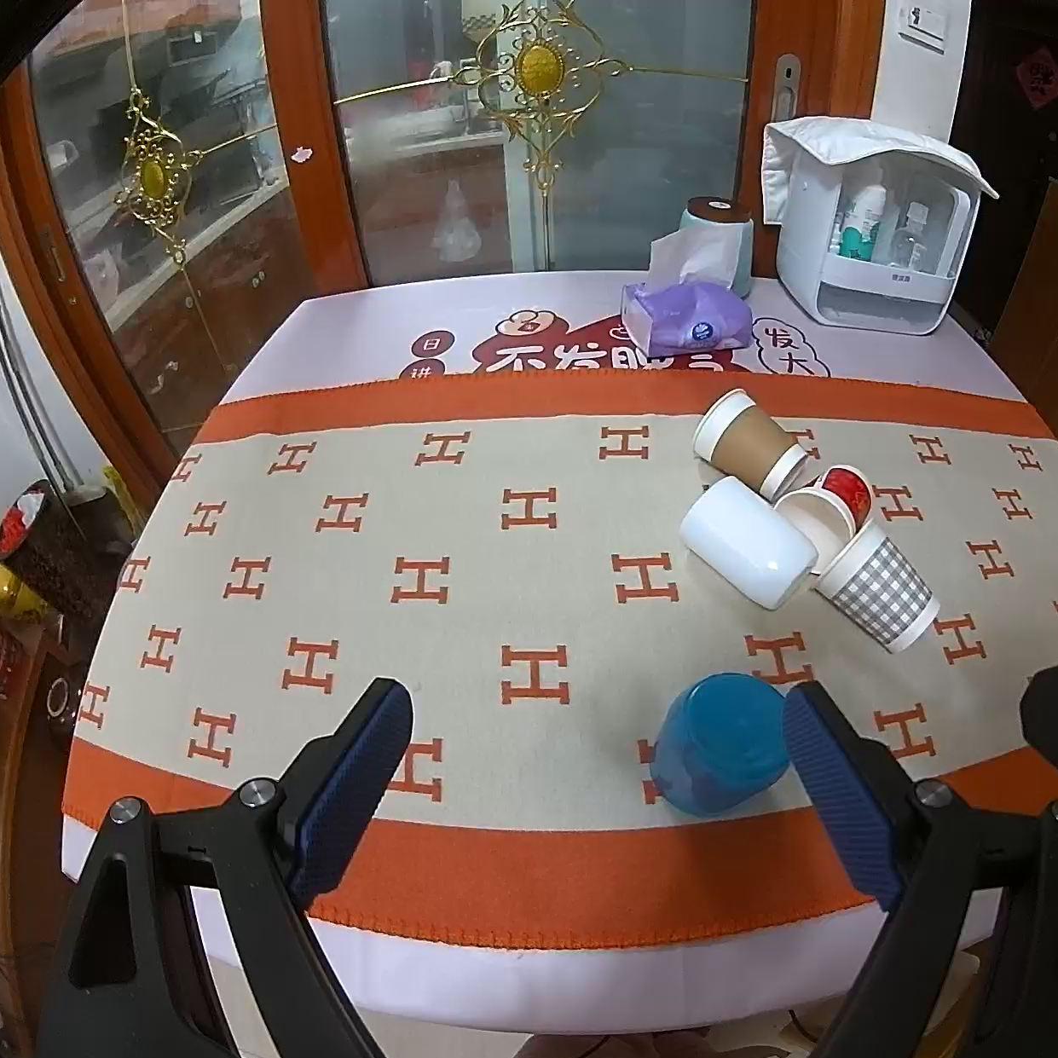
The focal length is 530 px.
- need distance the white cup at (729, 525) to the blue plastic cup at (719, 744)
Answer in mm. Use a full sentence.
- The estimated distance from the blue plastic cup at (719, 744) to the white cup at (729, 525) is 185 mm.
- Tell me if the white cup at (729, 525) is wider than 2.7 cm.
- Yes.
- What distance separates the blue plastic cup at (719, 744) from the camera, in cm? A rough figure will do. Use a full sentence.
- The blue plastic cup at (719, 744) has a depth from the camera of 23 cm.
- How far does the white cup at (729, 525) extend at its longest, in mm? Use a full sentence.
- The object referred to as the white cup at (729, 525) is roughly 98 mm long.
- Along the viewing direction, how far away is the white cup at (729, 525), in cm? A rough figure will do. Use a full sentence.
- The white cup at (729, 525) lies at roughly 38 cm from the camera.
